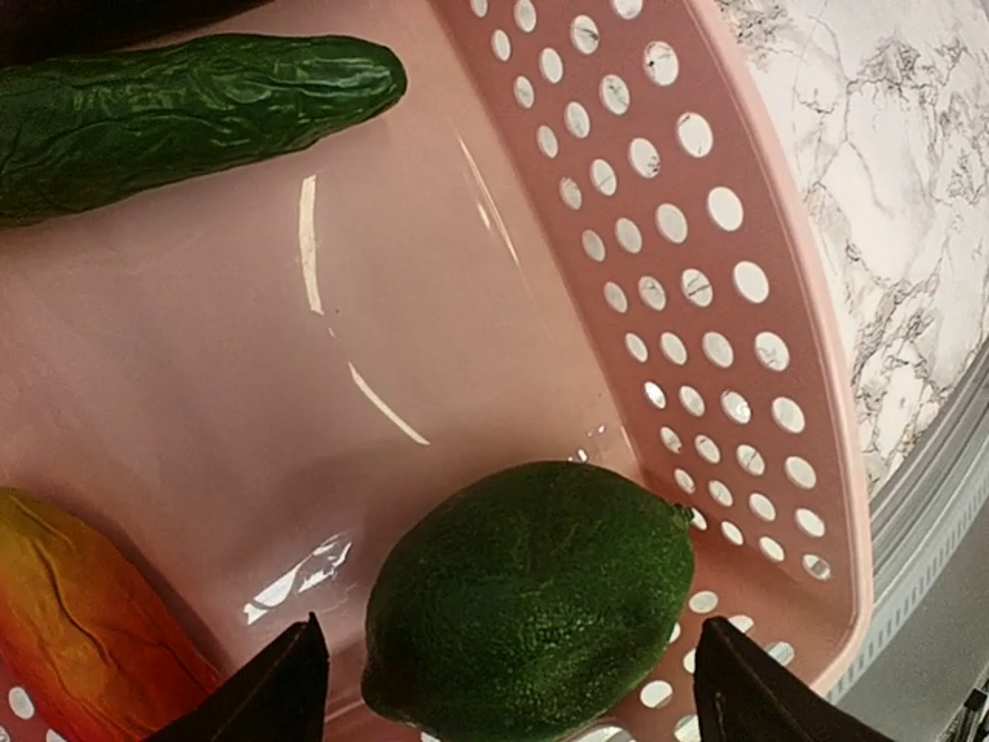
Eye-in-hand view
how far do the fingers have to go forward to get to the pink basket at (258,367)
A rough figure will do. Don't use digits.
five centimetres
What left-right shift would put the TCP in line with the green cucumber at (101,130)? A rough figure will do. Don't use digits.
eight centimetres to the left
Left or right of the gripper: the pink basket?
left
